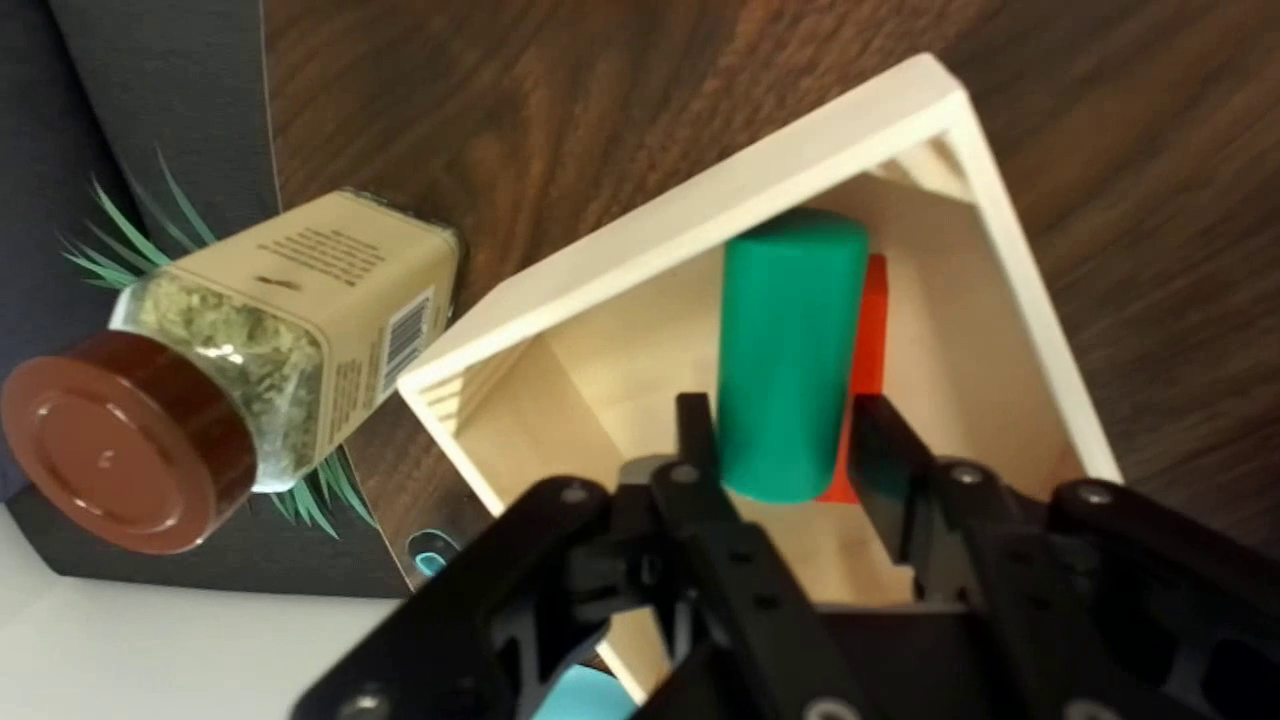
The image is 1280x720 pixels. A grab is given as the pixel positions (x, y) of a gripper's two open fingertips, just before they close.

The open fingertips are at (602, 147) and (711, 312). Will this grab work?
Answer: Yes

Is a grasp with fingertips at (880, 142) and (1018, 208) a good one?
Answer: No

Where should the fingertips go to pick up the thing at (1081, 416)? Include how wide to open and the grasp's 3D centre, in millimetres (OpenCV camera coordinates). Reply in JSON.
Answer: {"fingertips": [[639, 170], [699, 278]], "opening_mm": 30, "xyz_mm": [6, -33, 175]}

